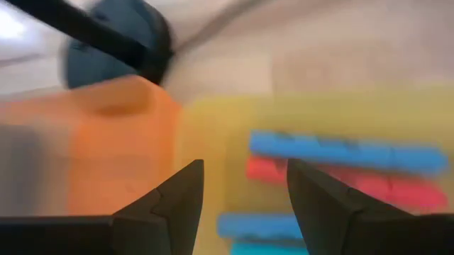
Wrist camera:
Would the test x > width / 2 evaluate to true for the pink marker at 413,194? yes
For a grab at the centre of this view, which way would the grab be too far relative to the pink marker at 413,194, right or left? left
